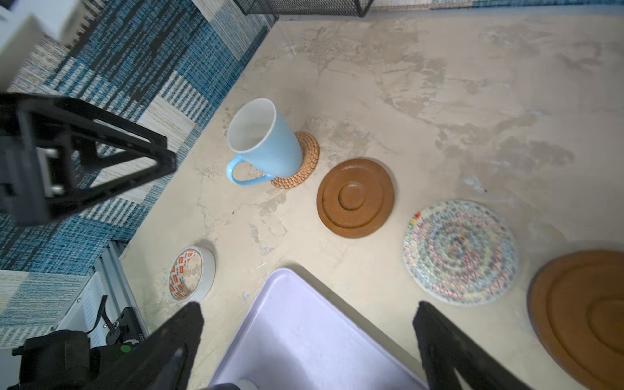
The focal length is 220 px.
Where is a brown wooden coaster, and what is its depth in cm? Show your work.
Location: (356, 191)
Edges: (327, 226), (384, 169)
Size in the image = sqrt((384 - 327)^2 + (226 - 169)^2) = 81 px
True size ≈ 10.9 cm
Depth = focal length * true size / size in the image = 220 * 10.9 / 81 = 29.6 cm
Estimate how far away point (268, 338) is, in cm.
30.2
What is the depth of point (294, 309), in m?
0.30
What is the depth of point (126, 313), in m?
0.44
